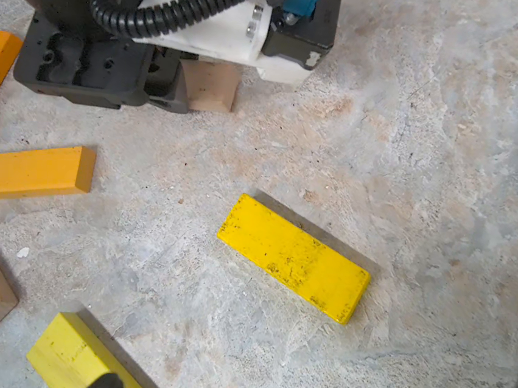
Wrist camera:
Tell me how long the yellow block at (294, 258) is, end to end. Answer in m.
0.091 meters.

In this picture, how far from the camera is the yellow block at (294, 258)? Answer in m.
0.238 meters.

